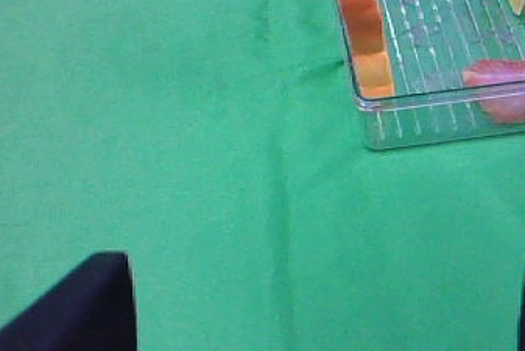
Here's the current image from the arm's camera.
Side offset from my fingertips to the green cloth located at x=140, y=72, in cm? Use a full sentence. Relative to the jaws, the side-to-side position of the green cloth located at x=140, y=72 is 11.3 cm left.
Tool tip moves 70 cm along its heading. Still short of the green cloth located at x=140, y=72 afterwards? Nope.
